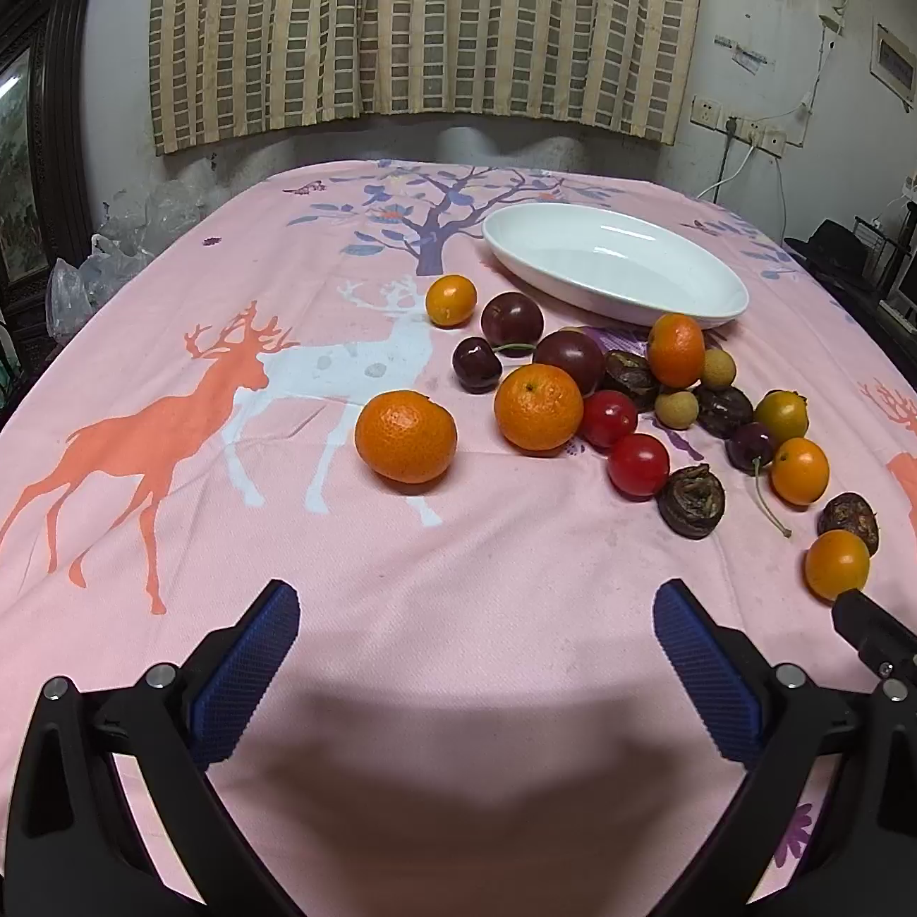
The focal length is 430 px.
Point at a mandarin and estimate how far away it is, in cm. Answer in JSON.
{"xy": [405, 436], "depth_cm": 17.7}
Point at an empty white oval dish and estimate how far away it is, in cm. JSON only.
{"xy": [615, 264], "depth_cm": 38.8}
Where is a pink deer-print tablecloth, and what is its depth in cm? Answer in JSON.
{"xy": [128, 353], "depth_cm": 25.3}
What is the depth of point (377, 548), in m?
0.177
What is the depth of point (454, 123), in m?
0.879
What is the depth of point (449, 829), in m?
0.105
